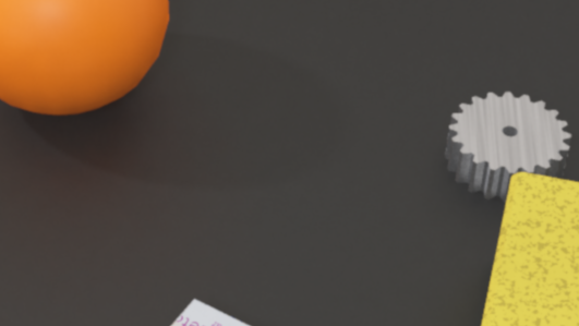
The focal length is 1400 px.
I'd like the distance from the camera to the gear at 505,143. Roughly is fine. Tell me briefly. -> Looks like 481 millimeters.
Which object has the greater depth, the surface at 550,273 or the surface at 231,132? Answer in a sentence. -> That would be the surface at 231,132.
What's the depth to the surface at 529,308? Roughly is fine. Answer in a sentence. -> It's 394 millimeters away.
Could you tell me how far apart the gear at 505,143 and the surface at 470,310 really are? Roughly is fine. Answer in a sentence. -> The distance is about 67 millimeters.
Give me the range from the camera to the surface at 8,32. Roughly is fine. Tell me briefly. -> About 459 millimeters.
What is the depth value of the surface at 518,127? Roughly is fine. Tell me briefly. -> Looks like 487 millimeters.
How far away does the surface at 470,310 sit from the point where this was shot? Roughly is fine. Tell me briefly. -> Looks like 445 millimeters.
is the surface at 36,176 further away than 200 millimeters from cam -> yes
